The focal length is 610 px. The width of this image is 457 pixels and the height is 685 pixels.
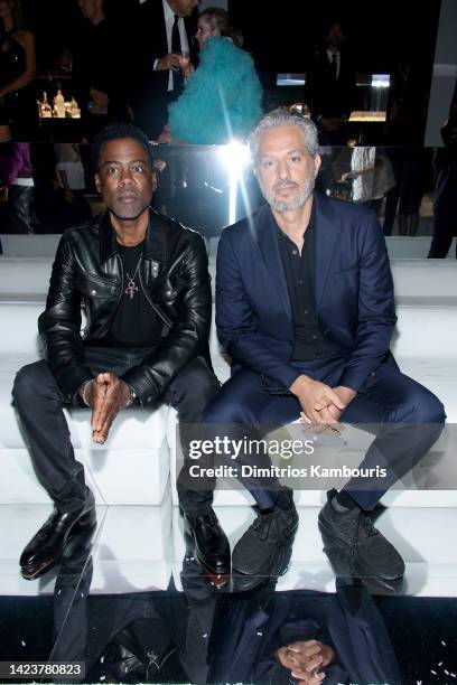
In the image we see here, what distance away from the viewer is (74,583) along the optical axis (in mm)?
1787

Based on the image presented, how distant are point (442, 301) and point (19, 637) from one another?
6.87ft

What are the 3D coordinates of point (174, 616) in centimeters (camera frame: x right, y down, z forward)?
(-15, 74, 166)

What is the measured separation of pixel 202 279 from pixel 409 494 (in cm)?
102

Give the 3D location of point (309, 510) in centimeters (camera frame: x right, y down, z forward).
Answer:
(28, 58, 211)

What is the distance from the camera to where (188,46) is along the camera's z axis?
3988 millimetres

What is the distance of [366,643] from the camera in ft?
5.12

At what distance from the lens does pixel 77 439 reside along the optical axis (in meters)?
2.04

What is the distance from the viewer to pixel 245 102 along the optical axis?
2.96 meters

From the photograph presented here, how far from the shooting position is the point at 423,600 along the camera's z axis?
1.70m

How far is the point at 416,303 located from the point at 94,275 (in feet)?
4.59

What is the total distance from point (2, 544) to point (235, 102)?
2.21 m

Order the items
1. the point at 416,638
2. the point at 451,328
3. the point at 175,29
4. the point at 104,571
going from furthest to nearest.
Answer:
the point at 175,29 > the point at 451,328 > the point at 104,571 > the point at 416,638

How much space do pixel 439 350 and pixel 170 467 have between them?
125 centimetres

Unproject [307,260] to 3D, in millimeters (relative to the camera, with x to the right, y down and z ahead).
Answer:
(253, -264, 1951)

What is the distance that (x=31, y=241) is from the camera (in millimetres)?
3111

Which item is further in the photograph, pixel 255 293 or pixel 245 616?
pixel 255 293

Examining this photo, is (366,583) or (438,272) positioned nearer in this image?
(366,583)

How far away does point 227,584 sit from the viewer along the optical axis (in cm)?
177

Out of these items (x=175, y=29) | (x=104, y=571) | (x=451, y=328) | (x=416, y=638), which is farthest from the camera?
(x=175, y=29)

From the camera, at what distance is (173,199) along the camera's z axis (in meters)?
2.77

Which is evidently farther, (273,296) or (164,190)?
(164,190)

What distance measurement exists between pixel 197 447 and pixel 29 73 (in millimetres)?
3293
